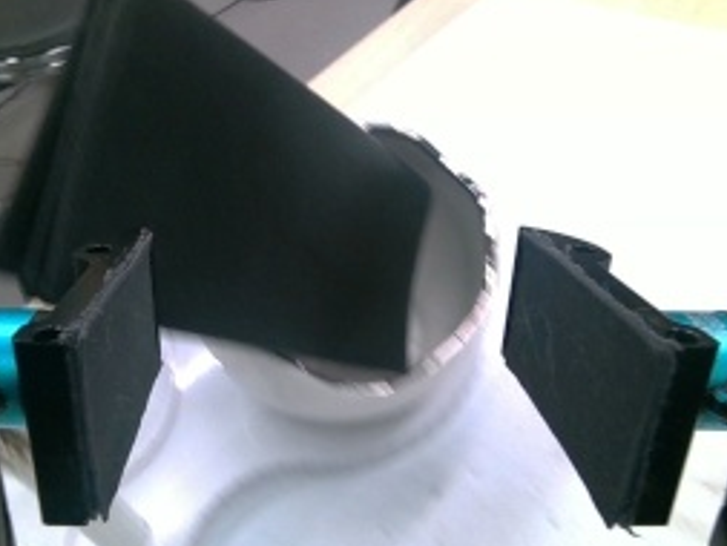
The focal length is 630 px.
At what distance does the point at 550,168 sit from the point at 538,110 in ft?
0.21

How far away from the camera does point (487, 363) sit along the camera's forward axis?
0.33 m

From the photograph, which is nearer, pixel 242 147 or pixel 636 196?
pixel 242 147

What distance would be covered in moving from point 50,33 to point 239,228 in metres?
0.89

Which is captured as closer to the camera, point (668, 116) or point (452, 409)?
point (452, 409)

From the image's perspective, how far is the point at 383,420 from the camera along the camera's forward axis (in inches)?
11.66

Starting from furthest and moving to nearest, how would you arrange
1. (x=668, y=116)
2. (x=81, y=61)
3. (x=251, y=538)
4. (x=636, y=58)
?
(x=636, y=58), (x=668, y=116), (x=251, y=538), (x=81, y=61)

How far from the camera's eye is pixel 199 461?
28.6cm

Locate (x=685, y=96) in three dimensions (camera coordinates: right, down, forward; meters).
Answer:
(0.221, -0.123, 0.464)

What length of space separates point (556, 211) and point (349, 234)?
0.20 m

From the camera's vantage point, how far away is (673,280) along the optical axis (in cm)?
35.8

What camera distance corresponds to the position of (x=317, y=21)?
72.50 inches

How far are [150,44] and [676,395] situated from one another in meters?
0.14

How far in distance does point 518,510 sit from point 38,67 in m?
0.93

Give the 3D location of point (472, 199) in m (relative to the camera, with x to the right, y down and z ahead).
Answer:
(0.046, -0.032, 0.280)

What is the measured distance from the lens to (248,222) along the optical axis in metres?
0.20

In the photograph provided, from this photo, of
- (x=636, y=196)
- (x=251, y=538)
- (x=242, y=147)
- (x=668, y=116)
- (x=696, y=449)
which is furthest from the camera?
(x=668, y=116)

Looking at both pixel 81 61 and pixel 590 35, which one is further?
pixel 590 35

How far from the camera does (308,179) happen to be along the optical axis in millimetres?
220

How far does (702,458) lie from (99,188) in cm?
27.5

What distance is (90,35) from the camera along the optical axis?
14.9 centimetres

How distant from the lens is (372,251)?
10.20 inches

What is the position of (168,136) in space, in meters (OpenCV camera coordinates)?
(-0.054, -0.038, 0.166)
